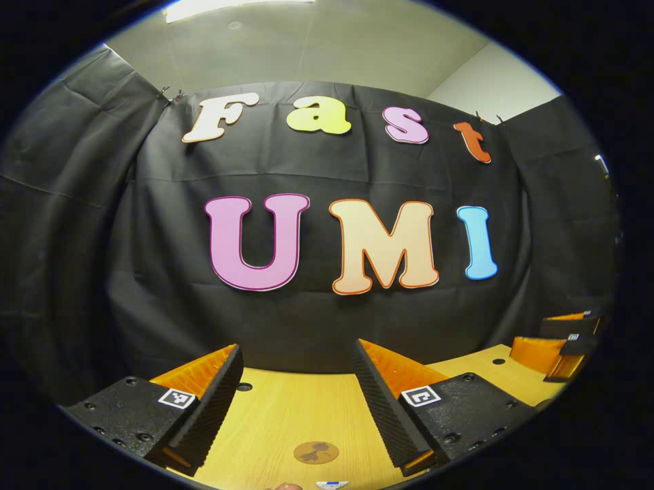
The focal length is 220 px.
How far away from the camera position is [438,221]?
63.8cm

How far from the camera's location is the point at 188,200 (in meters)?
0.58

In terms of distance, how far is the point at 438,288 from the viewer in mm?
608

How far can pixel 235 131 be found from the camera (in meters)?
0.64

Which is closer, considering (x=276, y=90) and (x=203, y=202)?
(x=203, y=202)

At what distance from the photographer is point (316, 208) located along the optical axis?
61.1cm

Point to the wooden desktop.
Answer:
(285, 415)

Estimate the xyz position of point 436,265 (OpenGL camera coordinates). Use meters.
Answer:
(0.342, -0.068, -0.616)

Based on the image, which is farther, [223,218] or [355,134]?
[355,134]

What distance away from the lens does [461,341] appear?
58.5cm

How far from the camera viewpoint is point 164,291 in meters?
0.53

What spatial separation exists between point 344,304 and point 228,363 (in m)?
0.52

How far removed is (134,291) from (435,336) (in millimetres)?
989

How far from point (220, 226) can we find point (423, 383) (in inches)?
24.63

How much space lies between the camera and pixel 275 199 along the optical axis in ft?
1.95

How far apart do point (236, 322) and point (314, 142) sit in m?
0.70

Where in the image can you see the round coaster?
(317, 451)

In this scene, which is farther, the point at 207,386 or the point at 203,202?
the point at 203,202

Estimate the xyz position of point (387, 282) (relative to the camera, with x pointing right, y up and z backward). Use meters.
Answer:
(0.179, -0.122, -0.607)
